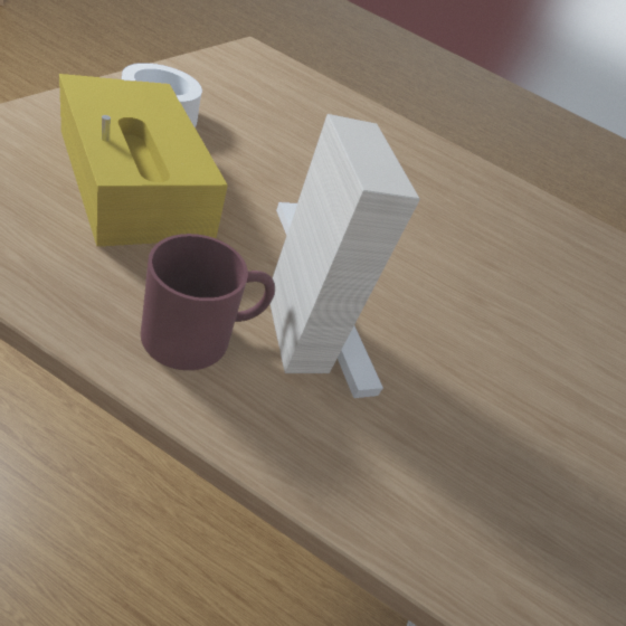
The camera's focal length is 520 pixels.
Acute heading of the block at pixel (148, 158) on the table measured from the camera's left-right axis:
63 deg
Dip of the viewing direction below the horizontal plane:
42 deg
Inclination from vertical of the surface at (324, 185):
0 deg
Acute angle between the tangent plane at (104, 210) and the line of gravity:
0 deg
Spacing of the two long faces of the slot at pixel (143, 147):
3.0 cm
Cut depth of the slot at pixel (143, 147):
2.1 cm
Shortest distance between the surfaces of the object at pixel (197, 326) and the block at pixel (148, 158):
9.2 cm
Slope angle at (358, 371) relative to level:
1 deg
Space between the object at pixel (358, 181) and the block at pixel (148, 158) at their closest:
9.6 cm
